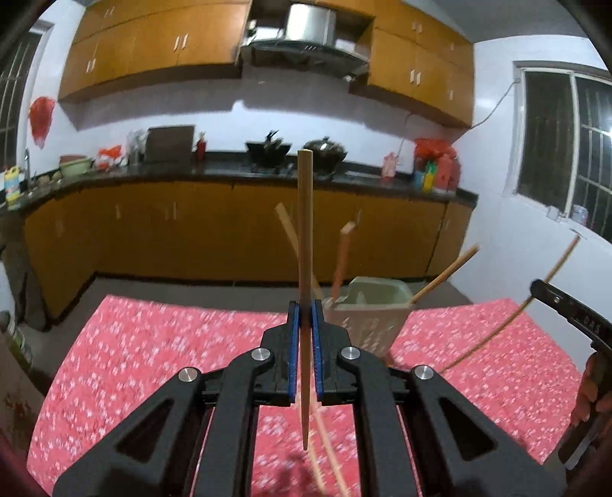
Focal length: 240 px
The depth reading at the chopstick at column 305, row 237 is 0.11 metres.
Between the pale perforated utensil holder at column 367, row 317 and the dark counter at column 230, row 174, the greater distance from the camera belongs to the dark counter.
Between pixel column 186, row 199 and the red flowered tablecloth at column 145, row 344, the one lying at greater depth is pixel column 186, row 199.
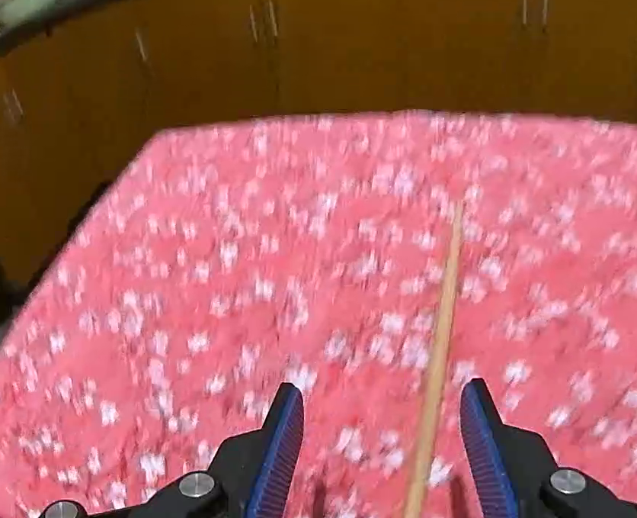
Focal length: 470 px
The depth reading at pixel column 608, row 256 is 0.22 metres.
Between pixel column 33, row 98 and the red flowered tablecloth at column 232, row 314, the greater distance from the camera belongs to pixel column 33, row 98.
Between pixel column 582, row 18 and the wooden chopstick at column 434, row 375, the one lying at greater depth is pixel column 582, row 18.
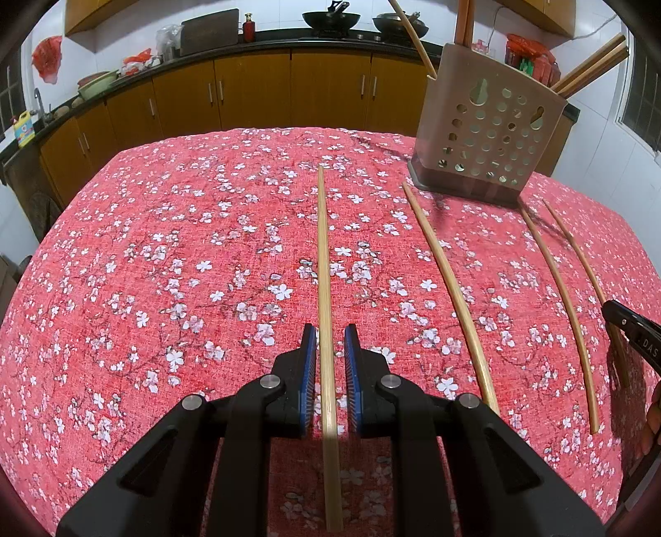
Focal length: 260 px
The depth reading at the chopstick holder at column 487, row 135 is 0.17 metres.
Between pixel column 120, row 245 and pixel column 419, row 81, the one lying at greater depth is pixel column 419, row 81.
